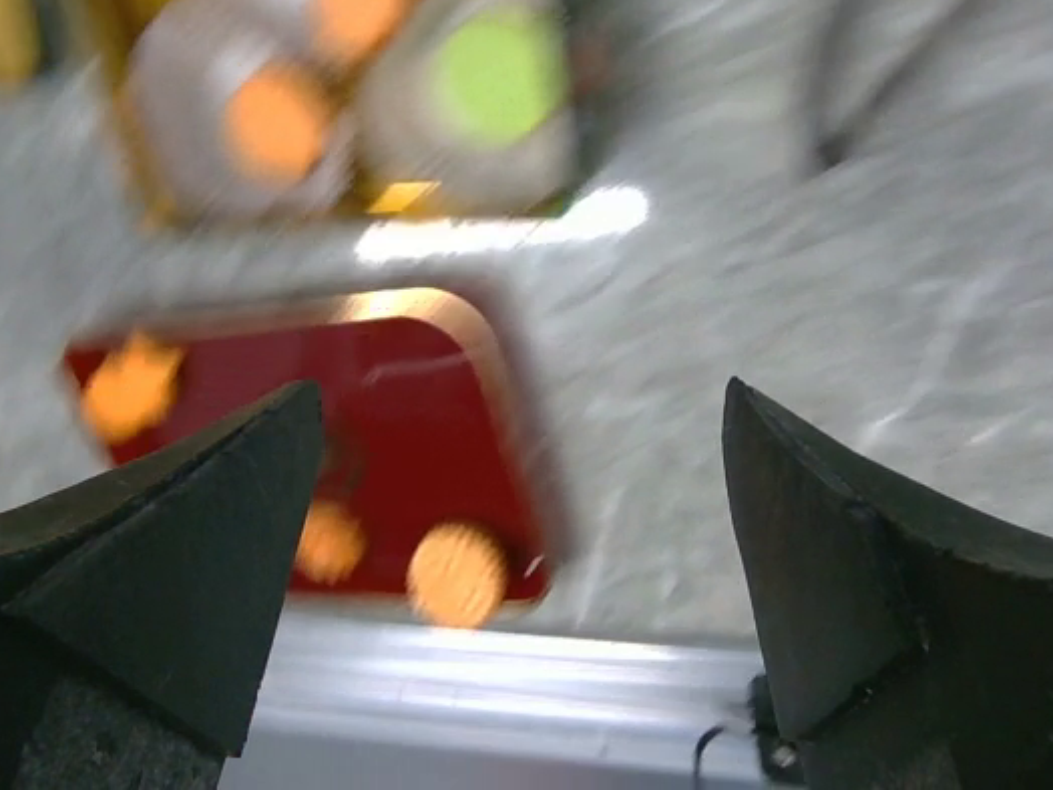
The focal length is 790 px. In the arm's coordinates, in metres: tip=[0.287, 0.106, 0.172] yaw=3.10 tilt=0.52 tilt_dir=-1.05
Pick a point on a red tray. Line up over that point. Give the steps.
Red tray: at (406, 366)
Spot straight below the gripper: (665, 170)
Gap right in the image ~ -0.110 m
Gap up in the image ~ -0.097 m
Image right, in the arm's axes = (cos(yaw), sin(yaw)) = (cos(3.10), sin(3.10)) = (-0.999, 0.042)
Image up, in the arm's axes = (-sin(yaw), cos(yaw)) = (-0.042, -0.999)
Move = gap right * image right + gap up * image up = -0.110 * (-0.999, 0.042) + (-0.097) * (-0.042, -0.999) = (0.114, 0.092) m
Goal = tip + move = (0.287, 0.106) + (0.114, 0.092) = (0.401, 0.198) m
Distance to move = sqrt(0.114**2 + 0.092**2) = 0.146 m
Lined up already (within 0.02 m)? 0.146 >= 0.02, so no
